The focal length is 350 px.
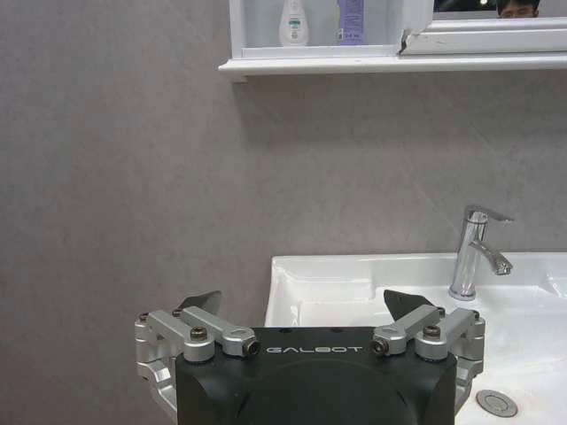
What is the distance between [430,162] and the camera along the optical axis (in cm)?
72.3

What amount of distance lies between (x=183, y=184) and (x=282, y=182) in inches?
8.26

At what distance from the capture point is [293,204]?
0.751m

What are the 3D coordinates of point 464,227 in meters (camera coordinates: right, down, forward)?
(0.350, 0.022, 0.676)

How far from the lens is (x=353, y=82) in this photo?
68.4 centimetres

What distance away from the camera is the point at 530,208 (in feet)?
2.448

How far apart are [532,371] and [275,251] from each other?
0.547 meters

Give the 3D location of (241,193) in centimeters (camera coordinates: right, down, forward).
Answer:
(-9.3, -4.9, 74.7)

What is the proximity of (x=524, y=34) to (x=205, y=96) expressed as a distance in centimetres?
56.5

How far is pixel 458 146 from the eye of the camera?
71.3 cm

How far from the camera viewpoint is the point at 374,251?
30.56 inches

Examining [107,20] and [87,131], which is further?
[87,131]

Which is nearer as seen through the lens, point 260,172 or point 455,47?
point 455,47

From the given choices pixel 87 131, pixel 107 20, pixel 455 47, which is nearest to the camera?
pixel 455 47

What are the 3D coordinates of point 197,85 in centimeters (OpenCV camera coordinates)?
(-17.4, -26.1, 69.1)

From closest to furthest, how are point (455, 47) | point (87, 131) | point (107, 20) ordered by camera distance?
point (455, 47)
point (107, 20)
point (87, 131)

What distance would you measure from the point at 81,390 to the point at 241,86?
0.861 meters

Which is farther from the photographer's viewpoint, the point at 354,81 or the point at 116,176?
the point at 116,176

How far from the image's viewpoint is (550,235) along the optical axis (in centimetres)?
76.1

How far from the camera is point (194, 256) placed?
0.788m

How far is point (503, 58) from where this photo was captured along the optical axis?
1.852ft

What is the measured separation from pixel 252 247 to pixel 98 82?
460mm

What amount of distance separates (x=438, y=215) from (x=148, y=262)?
655 millimetres
